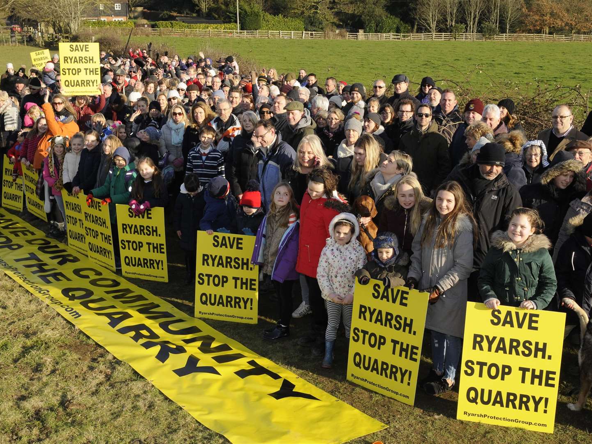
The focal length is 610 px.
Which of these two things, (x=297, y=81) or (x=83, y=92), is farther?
(x=297, y=81)

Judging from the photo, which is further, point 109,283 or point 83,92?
point 83,92

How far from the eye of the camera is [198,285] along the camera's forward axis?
25.4 ft

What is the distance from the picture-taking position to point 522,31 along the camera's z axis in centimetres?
6197

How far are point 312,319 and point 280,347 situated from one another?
1.87 ft

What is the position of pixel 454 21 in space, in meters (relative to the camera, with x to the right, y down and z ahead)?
(16.75, -21.25, 65.30)

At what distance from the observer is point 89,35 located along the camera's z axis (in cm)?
5254

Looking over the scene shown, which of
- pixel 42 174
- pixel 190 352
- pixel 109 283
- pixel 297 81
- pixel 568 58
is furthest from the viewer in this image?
pixel 568 58

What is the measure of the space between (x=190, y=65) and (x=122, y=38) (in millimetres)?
25813

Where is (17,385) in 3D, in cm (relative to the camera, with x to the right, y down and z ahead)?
(-278, 163, 607)

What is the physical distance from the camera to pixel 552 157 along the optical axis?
725 cm

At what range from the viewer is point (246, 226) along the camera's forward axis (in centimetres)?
777

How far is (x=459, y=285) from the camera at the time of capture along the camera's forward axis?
5.71m

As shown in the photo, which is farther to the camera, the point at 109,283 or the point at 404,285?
the point at 109,283

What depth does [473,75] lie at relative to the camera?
3030 centimetres

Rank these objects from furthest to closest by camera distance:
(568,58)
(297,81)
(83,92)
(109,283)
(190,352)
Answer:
(568,58) > (297,81) > (83,92) > (109,283) > (190,352)

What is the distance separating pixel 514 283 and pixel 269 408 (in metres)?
2.45

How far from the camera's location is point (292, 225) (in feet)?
22.7

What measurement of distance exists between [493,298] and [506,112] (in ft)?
14.8

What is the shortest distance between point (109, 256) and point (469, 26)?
62.8 metres

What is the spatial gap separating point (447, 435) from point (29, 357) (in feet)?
14.5

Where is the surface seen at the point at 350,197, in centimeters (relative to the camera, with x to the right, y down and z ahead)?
(64, -28, 718)

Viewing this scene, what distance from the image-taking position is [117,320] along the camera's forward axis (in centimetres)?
758
